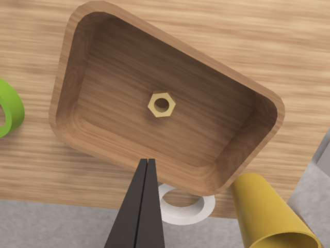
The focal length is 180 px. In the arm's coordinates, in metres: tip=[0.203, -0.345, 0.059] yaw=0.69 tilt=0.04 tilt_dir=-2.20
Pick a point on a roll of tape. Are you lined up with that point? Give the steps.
Roll of tape: pixel (185, 212)
Where the gripper would land: (156, 114)
Error right in the picture ≈ 0.049 m
Error up in the picture ≈ -0.203 m
Picture right, in the arm's axes = (cos(yaw), sin(yaw)) = (cos(0.69), sin(0.69)) = (0.771, 0.637)
Picture up, in the arm's axes = (-sin(yaw), cos(yaw)) = (-0.637, 0.771)
Move = error right × picture right + error up × picture up = 0.049 × (0.771, 0.637) + (-0.203) × (-0.637, 0.771) = (0.167, -0.125) m
Goal = tip + move = (0.203, -0.345) + (0.167, -0.125) = (0.370, -0.470) m
Distance to move = √(0.167² + (-0.125)²) = 0.209 m
Lined up (within 0.02 m)? 0.209 ≥ 0.02, so no
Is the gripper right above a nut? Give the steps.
Nut: pixel (160, 110)
Where the gripper would land: (156, 114)
Error right in the picture ≈ 0.004 m
Error up in the picture ≈ 0.003 m
Picture right, in the arm's axes = (cos(yaw), sin(yaw)) = (cos(0.69), sin(0.69)) = (0.771, 0.637)
Picture up, in the arm's axes = (-sin(yaw), cos(yaw)) = (-0.637, 0.771)
Move = error right × picture right + error up × picture up = 0.004 × (0.771, 0.637) + 0.003 × (-0.637, 0.771) = (0.001, 0.005) m
Goal = tip + move = (0.203, -0.345) + (0.001, 0.005) = (0.204, -0.340) m
Distance to move = √(0.001² + 0.005²) = 0.005 m
Lined up (within 0.02 m)? 0.005 < 0.02, so yes
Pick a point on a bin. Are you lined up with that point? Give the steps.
Bin: pixel (122, 88)
Where the gripper would land: (156, 114)
Error right in the picture ≈ -0.046 m
Error up in the picture ≈ 0.030 m
Picture right, in the arm's axes = (cos(yaw), sin(yaw)) = (cos(0.69), sin(0.69)) = (0.771, 0.637)
Picture up, in the arm's axes = (-sin(yaw), cos(yaw)) = (-0.637, 0.771)
Move = error right × picture right + error up × picture up = -0.046 × (0.771, 0.637) + 0.030 × (-0.637, 0.771) = (-0.055, -0.006) m
Goal = tip + move = (0.203, -0.345) + (-0.055, -0.006) = (0.148, -0.351) m
Distance to move = √((-0.055)² + (-0.006)²) = 0.055 m
Lined up (within 0.02 m)? 0.055 ≥ 0.02, so no
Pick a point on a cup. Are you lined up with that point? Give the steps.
Cup: pixel (268, 216)
Where the gripper would land: (156, 114)
Error right in the picture ≈ 0.142 m
Error up in the picture ≈ -0.107 m
Picture right, in the arm's axes = (cos(yaw), sin(yaw)) = (cos(0.69), sin(0.69)) = (0.771, 0.637)
Picture up, in the arm's axes = (-sin(yaw), cos(yaw)) = (-0.637, 0.771)
Move = error right × picture right + error up × picture up = 0.142 × (0.771, 0.637) + (-0.107) × (-0.637, 0.771) = (0.178, 0.008) m
Goal = tip + move = (0.203, -0.345) + (0.178, 0.008) = (0.381, -0.337) m
Distance to move = √(0.178² + 0.008²) = 0.178 m
Lined up (within 0.02 m)? 0.178 ≥ 0.02, so no
